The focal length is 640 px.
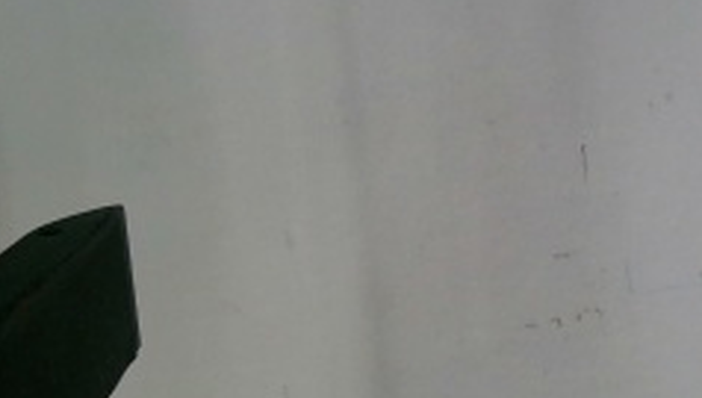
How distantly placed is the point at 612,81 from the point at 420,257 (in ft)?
0.355

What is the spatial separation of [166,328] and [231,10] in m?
0.130

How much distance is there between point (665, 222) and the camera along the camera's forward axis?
267mm

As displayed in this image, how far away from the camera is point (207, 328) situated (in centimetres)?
26.2

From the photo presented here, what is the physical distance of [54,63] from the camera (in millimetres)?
253

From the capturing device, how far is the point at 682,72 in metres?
0.263

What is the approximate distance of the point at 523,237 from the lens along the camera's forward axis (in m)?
0.265

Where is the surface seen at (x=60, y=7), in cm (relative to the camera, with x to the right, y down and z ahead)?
(-11.3, -7.5, 25.1)

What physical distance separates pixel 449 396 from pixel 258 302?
3.51 inches

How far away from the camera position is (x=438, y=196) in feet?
0.860

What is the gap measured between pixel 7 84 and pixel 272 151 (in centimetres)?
10.6

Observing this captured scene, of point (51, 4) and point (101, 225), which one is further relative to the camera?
point (51, 4)

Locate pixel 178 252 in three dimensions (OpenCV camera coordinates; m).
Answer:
(-0.069, 0.021, 0.259)

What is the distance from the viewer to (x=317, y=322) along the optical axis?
26.4 cm

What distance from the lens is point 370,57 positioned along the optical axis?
257mm

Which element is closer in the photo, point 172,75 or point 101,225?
point 101,225

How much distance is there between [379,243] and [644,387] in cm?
13.1

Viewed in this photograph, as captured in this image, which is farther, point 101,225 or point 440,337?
point 440,337

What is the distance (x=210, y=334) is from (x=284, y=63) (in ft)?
0.372

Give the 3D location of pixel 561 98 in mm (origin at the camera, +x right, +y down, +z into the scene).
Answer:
(87, -41, 262)

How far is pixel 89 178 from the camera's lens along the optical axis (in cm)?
25.6
